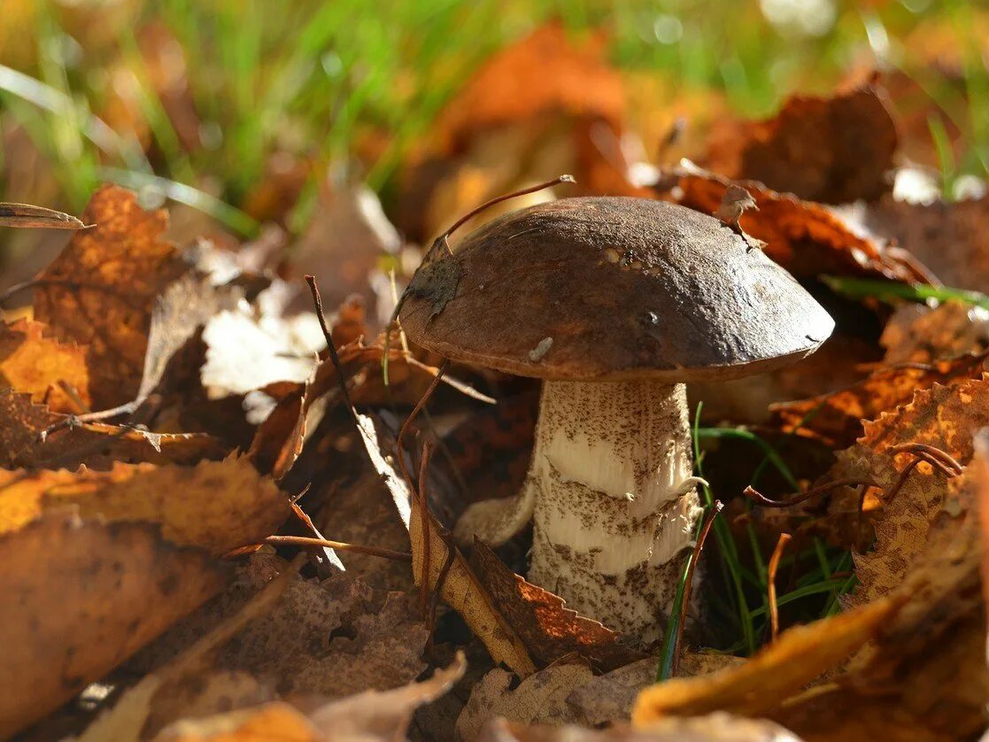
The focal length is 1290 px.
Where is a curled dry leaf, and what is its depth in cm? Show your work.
Location: (769, 669)
Edge pixels: (637, 723), (903, 600)
Size in pixels = sqrt((903 - 637)^2 + (723 - 600)^2) = 293 px
True size: about 4.3 cm
Depth = focal length * true size / size in pixels = 1290 * 4.3 / 293 = 18.9 cm
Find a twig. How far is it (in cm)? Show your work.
Location: (689, 584)
Edge pixels: (670, 676), (717, 499)
Size in pixels = sqrt((717 - 670)^2 + (676 - 499)^2) = 183 px
True size: about 3.4 cm
Depth = focal length * true size / size in pixels = 1290 * 3.4 / 183 = 24.0 cm
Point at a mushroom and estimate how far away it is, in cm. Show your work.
Location: (610, 377)
Edge pixels: (603, 622), (614, 201)
Size in pixels = sqrt((614 - 603)^2 + (622 - 201)^2) = 421 px
True size: about 7.6 cm
Depth = focal length * true size / size in pixels = 1290 * 7.6 / 421 = 23.3 cm
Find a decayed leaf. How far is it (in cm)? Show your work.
Location: (447, 561)
Edge pixels: (358, 425), (522, 675)
Size in pixels = sqrt((522 - 358)^2 + (675 - 425)^2) = 299 px
True size: about 5.6 cm
Depth = focal length * true size / size in pixels = 1290 * 5.6 / 299 = 24.2 cm
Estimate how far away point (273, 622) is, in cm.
22.5
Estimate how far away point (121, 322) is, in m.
0.277
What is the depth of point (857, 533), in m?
0.257
